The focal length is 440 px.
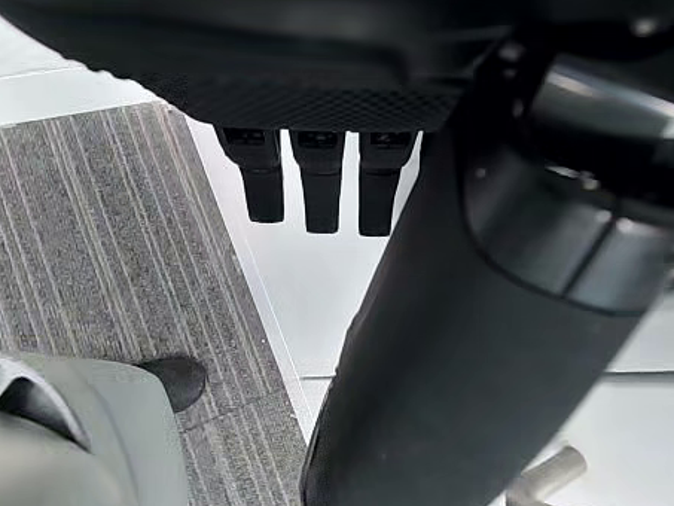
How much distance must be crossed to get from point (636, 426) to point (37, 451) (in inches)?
7.75

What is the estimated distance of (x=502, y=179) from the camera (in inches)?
1.84

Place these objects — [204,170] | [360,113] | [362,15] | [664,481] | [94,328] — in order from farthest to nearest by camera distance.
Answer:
[204,170] → [94,328] → [664,481] → [360,113] → [362,15]

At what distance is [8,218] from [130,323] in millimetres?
196

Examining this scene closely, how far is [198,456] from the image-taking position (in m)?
0.57

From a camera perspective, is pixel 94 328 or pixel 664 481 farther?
pixel 94 328

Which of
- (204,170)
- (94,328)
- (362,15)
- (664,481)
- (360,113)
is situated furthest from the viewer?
(204,170)

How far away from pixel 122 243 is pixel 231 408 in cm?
26.3

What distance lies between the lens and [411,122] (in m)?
0.07

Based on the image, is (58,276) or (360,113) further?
(58,276)

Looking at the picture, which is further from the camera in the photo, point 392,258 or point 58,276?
point 58,276

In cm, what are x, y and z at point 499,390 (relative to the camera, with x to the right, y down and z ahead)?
(2.1, 1.8, 5.7)

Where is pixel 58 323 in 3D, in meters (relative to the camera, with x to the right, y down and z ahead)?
(-0.341, 0.087, 0.558)

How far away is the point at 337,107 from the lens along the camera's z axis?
2.69 inches

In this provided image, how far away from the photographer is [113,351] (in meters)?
0.57

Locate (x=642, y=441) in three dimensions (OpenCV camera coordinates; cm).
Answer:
(8.6, 5.3, 12.1)

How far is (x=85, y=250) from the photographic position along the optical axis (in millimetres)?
586

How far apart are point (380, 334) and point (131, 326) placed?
59.1 cm

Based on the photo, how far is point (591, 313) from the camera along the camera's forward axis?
0.05 metres

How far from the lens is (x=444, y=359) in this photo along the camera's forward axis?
0.185 ft

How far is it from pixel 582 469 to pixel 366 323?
0.424 feet

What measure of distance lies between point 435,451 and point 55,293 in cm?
61.9

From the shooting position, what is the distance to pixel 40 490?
6.01 inches
